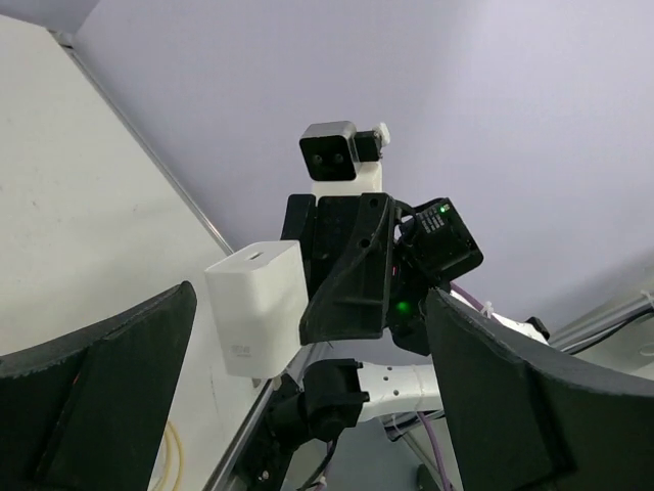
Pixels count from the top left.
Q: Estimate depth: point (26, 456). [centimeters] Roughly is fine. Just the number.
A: 7
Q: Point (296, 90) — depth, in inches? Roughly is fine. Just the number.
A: 28
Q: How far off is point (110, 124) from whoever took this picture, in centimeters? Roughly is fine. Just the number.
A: 68
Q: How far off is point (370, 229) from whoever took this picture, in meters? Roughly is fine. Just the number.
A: 0.27
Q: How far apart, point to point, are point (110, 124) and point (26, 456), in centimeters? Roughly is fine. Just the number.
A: 74
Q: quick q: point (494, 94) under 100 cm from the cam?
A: Yes.
